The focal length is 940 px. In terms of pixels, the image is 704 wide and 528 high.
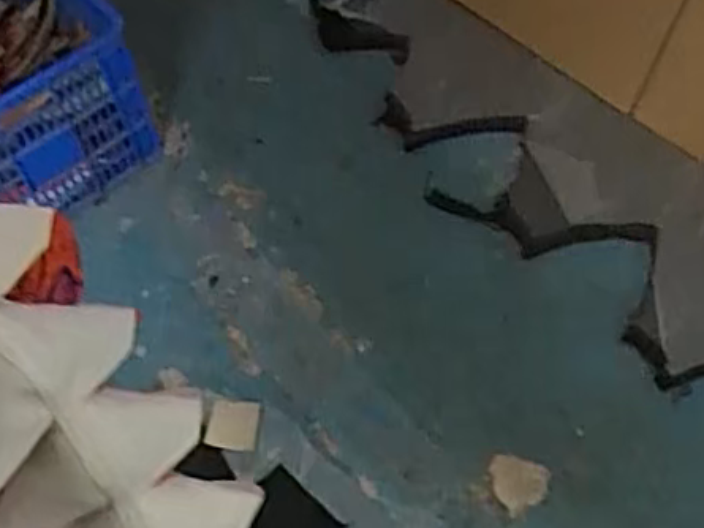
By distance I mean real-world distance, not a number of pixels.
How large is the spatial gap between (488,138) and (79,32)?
717mm

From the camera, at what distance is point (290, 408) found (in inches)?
54.01

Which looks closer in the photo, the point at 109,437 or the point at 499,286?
the point at 109,437

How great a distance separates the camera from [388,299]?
4.973 ft

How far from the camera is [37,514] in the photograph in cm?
58.3

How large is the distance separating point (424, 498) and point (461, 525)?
0.205 feet

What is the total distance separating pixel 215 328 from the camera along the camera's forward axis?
57.99 inches

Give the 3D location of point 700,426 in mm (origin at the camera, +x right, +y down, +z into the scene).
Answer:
(491, 229, 1306)

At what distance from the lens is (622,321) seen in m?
1.408

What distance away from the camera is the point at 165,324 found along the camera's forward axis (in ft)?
4.774

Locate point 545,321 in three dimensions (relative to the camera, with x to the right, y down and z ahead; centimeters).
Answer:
(30.1, 9.0, 144.7)

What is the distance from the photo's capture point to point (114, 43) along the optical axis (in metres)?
1.457

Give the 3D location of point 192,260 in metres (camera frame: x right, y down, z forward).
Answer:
(-0.260, -0.007, 1.552)

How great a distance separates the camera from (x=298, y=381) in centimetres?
140.0

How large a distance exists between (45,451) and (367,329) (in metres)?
0.947

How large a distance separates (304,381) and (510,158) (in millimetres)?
550

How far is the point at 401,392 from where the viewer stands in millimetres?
1404

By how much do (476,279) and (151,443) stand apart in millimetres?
961

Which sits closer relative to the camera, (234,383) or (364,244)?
(234,383)

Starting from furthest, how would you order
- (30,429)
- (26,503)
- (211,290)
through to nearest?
(211,290) → (26,503) → (30,429)

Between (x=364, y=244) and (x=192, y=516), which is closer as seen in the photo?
(x=192, y=516)

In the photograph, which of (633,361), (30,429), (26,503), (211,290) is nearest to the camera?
(30,429)

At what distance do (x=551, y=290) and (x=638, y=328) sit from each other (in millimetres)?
152
